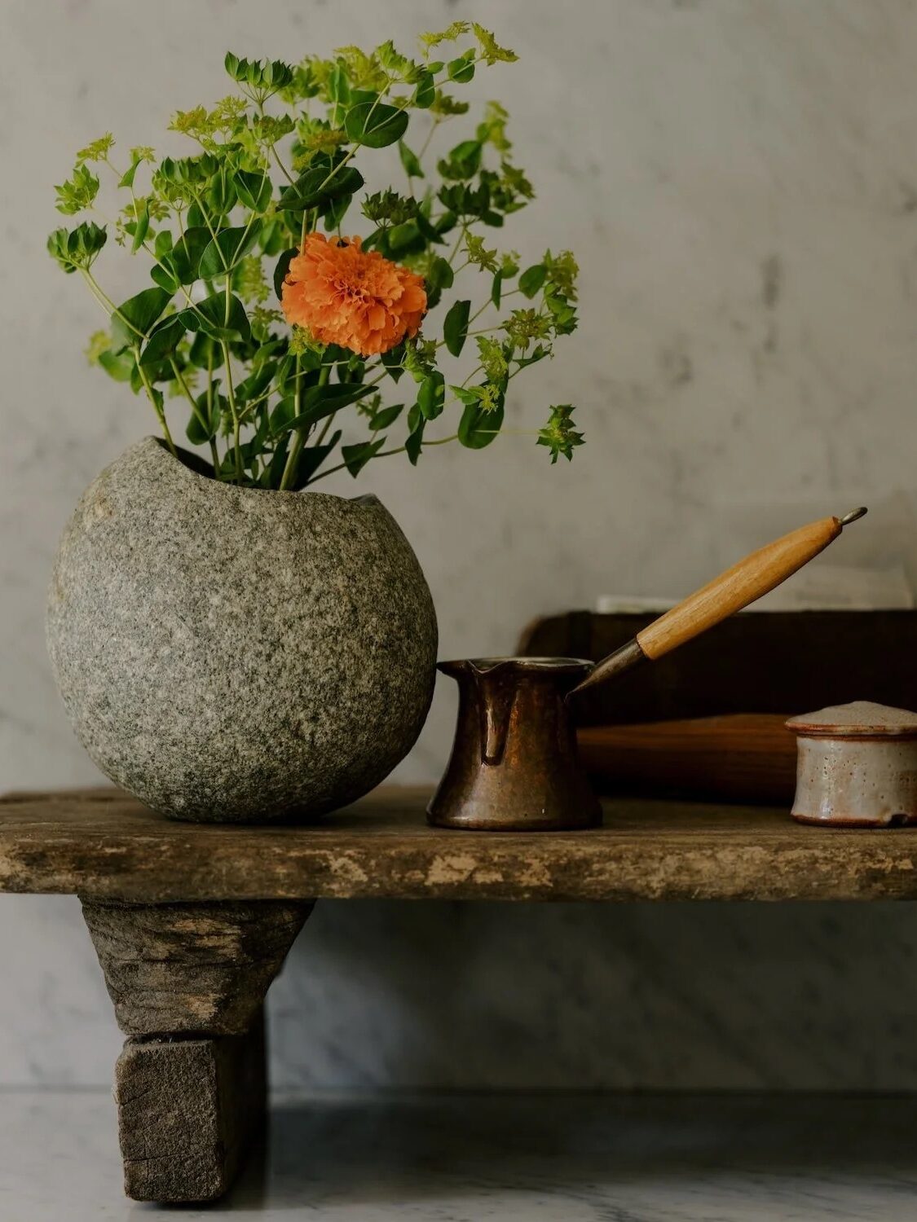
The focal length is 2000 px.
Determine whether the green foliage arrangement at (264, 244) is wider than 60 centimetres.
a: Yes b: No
b
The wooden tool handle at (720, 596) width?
1.7 centimetres.
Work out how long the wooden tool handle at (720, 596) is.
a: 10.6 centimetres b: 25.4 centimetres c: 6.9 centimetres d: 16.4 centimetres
d
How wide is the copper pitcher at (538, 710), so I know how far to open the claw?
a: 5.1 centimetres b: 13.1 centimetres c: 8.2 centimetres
c
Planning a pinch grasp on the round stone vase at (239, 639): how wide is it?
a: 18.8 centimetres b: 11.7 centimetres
a
